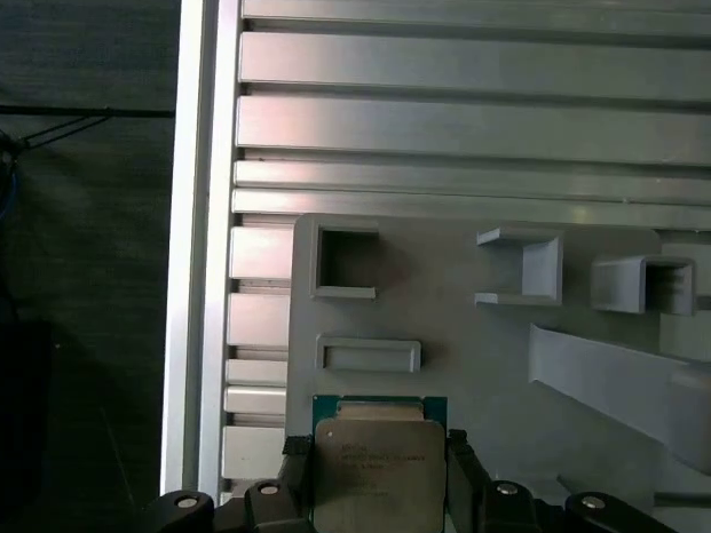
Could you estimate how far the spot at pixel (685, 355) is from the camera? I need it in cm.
27.3 centimetres
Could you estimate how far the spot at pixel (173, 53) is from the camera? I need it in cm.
115.4 centimetres
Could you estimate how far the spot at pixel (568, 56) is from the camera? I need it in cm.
27.8 centimetres
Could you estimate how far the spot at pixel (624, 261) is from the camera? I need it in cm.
24.0 centimetres
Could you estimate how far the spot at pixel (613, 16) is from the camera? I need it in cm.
27.9 centimetres
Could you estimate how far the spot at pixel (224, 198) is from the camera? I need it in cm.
27.3 centimetres
